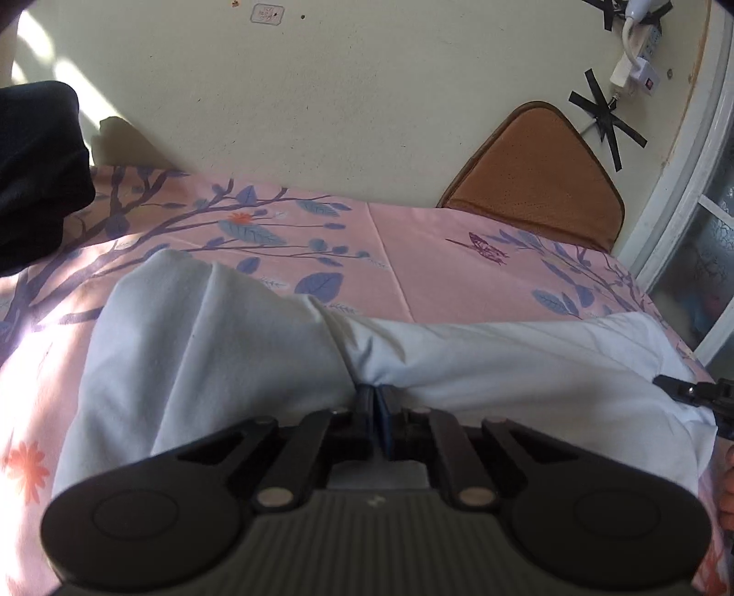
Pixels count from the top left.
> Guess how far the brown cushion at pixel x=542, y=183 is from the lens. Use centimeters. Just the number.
44.9
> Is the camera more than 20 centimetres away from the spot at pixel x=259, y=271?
Yes
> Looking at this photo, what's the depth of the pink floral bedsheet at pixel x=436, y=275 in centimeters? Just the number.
31.6
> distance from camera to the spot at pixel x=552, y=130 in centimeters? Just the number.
39.7
